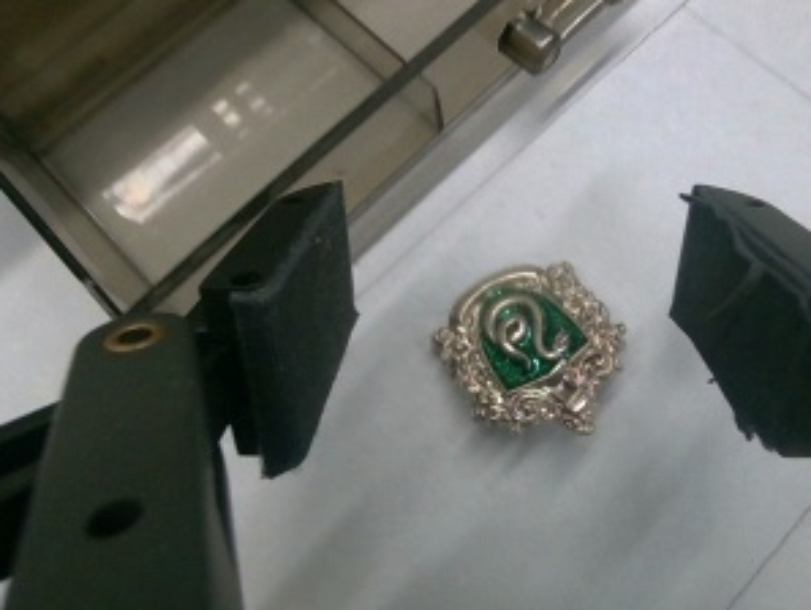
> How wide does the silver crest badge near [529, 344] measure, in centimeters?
roughly 3.7cm
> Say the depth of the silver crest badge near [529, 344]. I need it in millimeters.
roughly 117mm
